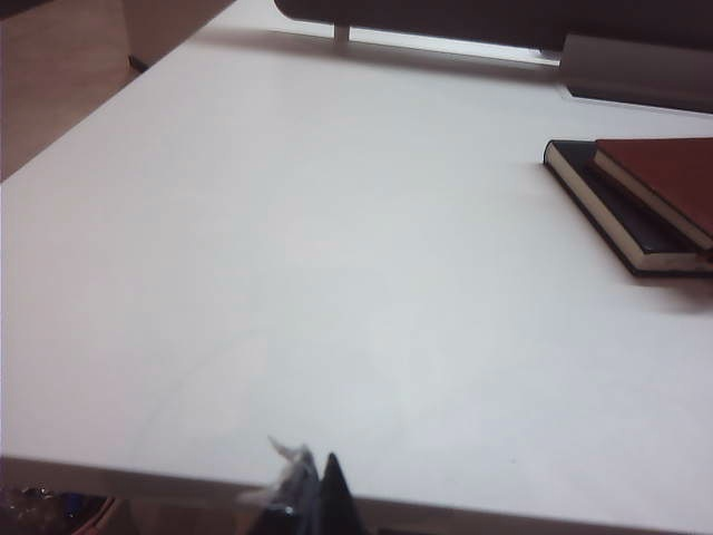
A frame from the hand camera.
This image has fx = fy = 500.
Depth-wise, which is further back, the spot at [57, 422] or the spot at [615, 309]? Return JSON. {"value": "spot at [615, 309]"}
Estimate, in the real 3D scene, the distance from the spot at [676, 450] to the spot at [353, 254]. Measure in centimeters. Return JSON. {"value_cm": 21.5}
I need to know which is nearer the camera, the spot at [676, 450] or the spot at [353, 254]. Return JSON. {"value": "spot at [676, 450]"}
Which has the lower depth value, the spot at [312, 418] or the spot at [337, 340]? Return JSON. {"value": "spot at [312, 418]"}
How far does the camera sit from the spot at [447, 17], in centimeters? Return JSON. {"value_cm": 72.6}
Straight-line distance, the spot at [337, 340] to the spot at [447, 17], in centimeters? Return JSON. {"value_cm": 61.0}
